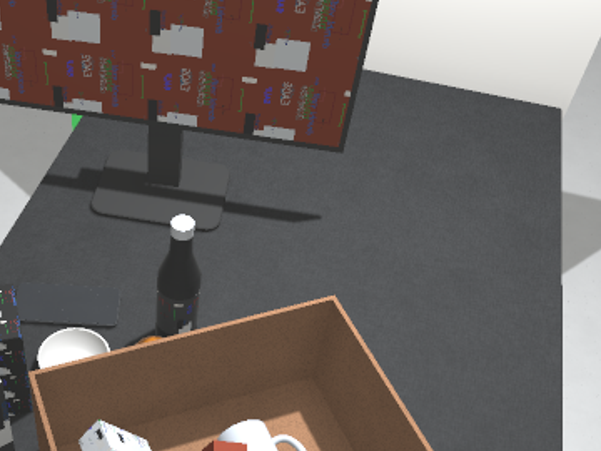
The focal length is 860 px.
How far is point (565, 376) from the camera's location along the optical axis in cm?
226.1

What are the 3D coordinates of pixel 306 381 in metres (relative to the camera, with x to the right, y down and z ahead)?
(0.008, 0.221, 1.220)

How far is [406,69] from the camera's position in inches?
71.14

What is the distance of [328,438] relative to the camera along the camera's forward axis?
115.7cm

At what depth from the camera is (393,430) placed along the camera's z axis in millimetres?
1035

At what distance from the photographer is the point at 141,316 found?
1.26 m

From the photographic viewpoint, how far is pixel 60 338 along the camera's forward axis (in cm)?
118.8

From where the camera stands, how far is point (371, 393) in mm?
1067

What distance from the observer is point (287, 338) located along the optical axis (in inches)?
44.59

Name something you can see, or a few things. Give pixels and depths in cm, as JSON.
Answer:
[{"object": "bottle", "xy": [179, 283], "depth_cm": 112.7}]

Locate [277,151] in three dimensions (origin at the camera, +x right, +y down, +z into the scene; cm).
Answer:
(-4.3, -13.5, 159.2)
